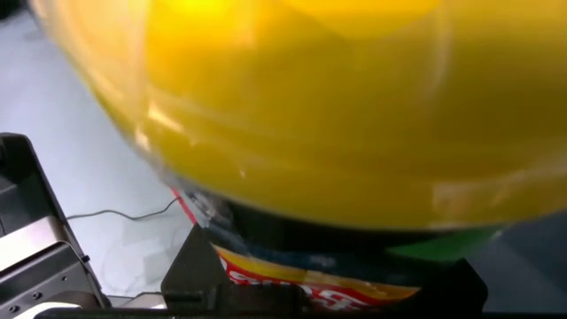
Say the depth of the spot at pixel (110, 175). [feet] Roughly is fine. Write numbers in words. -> four feet
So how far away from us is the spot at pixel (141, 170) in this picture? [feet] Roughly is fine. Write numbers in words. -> four feet
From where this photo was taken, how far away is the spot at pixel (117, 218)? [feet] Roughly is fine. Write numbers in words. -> four feet
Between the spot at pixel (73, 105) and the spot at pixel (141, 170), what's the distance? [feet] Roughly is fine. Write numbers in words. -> two feet
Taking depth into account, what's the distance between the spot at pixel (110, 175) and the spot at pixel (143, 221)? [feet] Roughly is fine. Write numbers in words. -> one foot
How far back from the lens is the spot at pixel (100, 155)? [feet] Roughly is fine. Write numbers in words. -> four feet
